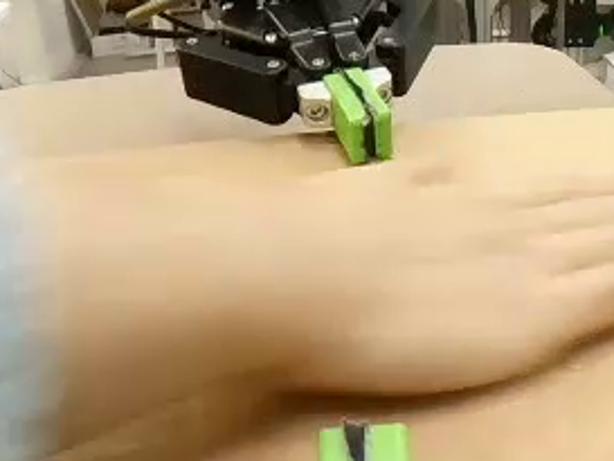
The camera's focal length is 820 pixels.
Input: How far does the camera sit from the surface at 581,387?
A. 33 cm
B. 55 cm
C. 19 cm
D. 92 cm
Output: C.
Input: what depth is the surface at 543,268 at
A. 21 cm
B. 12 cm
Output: A.
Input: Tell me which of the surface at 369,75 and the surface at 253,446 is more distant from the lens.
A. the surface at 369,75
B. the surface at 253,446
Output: A.
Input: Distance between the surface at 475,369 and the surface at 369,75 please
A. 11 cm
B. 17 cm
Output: B.
